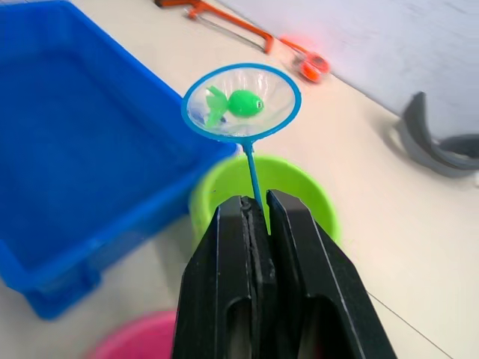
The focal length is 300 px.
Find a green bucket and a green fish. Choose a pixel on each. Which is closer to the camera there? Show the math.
Green bucket: at (290, 182), depth ≈ 26.7 cm
Green fish: at (243, 104), depth ≈ 18.1 cm
Comparison: 18.1 < 26.7
Answer: green fish
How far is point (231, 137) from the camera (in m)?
0.164
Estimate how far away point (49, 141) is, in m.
0.310
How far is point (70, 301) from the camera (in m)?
0.233
